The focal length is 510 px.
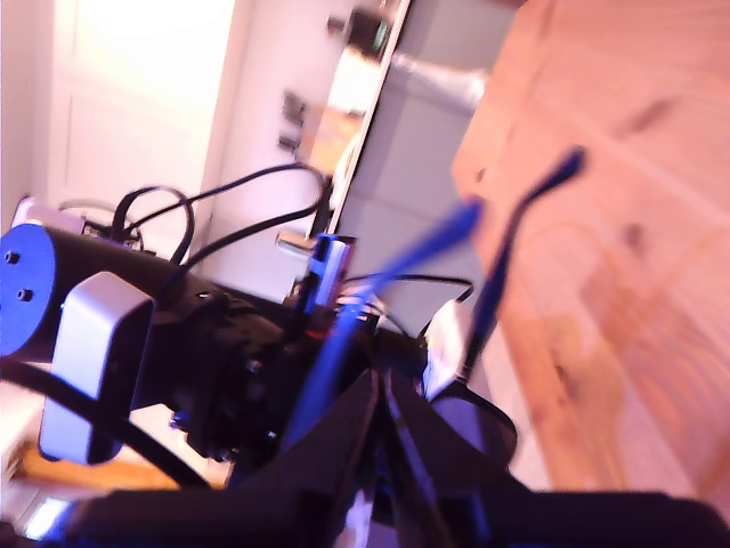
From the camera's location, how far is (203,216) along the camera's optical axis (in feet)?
9.15

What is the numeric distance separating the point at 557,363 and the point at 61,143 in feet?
9.43

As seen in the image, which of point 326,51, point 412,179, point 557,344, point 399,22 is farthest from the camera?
point 326,51

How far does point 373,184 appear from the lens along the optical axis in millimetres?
2220

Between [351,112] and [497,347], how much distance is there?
2.15 meters

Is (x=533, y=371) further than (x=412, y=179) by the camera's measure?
No

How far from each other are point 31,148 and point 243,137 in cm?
105.0

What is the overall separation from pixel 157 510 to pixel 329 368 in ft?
0.56

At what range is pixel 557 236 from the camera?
0.41 meters

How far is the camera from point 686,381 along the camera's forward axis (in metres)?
0.23

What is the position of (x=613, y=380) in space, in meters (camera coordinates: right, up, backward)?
(0.131, -0.057, -0.284)

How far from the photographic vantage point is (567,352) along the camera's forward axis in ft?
1.11

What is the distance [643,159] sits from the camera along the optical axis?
12.71 inches

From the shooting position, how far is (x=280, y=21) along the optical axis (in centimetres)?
241.6

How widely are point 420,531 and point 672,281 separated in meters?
0.23

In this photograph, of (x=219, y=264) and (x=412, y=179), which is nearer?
(x=412, y=179)

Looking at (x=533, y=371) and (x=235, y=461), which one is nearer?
(x=235, y=461)

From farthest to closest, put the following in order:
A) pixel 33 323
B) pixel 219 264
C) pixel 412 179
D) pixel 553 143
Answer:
pixel 219 264, pixel 412 179, pixel 553 143, pixel 33 323

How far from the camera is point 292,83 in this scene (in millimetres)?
2518

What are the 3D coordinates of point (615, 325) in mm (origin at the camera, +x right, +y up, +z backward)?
(139, -28, -297)

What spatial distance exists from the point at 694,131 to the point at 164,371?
305 millimetres

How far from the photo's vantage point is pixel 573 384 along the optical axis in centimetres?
32.0

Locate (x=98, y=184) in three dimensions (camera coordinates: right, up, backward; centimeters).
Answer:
(-140.2, 47.3, -265.5)
